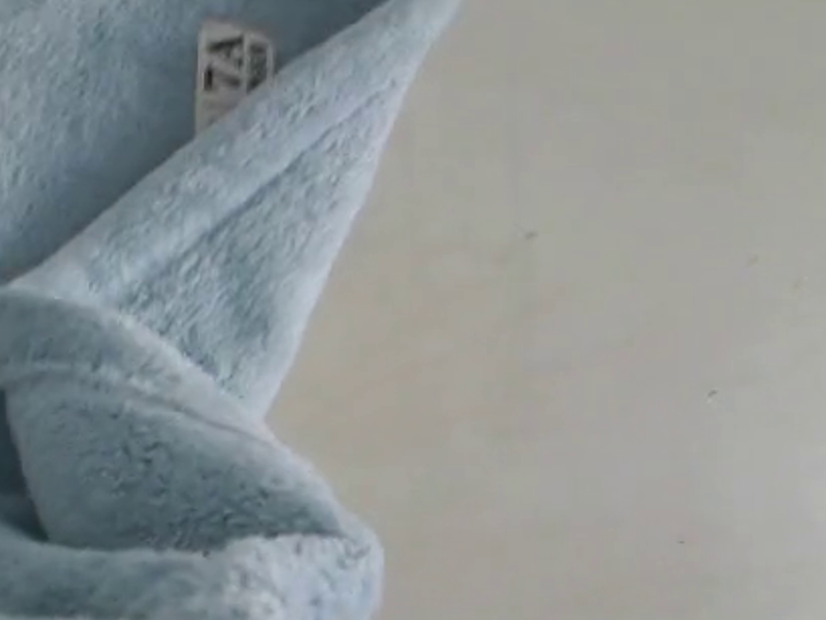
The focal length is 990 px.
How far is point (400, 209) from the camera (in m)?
0.28
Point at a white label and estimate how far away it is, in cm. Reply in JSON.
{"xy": [233, 69], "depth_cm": 26.6}
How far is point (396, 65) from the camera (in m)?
0.27
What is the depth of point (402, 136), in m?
0.28
